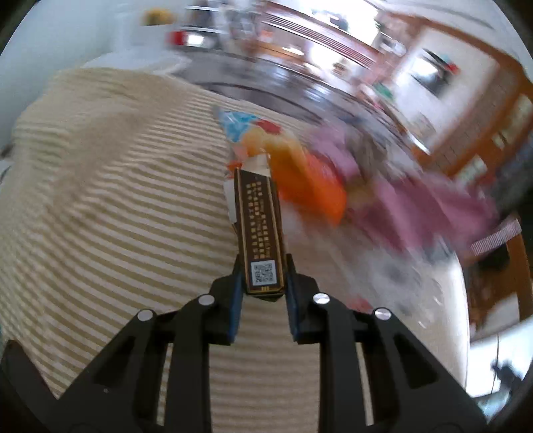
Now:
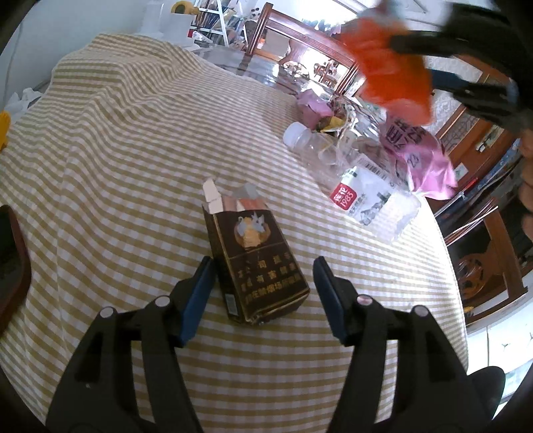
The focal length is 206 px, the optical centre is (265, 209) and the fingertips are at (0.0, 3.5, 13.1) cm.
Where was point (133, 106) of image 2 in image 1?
[89, 203]
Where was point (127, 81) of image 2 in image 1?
[80, 159]
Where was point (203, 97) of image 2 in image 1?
[189, 155]
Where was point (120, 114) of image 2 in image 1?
[76, 220]
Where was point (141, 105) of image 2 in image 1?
[100, 196]
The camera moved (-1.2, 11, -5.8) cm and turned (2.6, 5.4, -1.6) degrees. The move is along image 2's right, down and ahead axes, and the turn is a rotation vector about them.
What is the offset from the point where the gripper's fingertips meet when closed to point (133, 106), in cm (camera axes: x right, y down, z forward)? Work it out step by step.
Same point in image 1: (89, 203)
Lens distortion: too large to triangulate
Depth ≈ 16.9 cm
Right of the camera ≈ -14.4 cm
Down from the camera ≈ -11.2 cm
From the fingertips = (right, down, depth) - fingertips = (-14.4, -11.2, 16.9) - (0.0, 3.5, 13.1) = (-14.4, -14.7, 3.8) cm
Between the fingers? no
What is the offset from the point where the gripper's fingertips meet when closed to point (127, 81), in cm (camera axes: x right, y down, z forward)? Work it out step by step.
Same point in image 1: (80, 159)
Lens distortion: too large to triangulate
Depth ≈ 17.0 cm
Right of the camera ≈ -16.8 cm
Down from the camera ≈ -15.5 cm
From the fingertips = (right, down, depth) - fingertips = (-16.8, -15.5, 17.0) - (0.0, 3.5, 13.1) = (-16.8, -19.0, 3.9) cm
Between the fingers? no
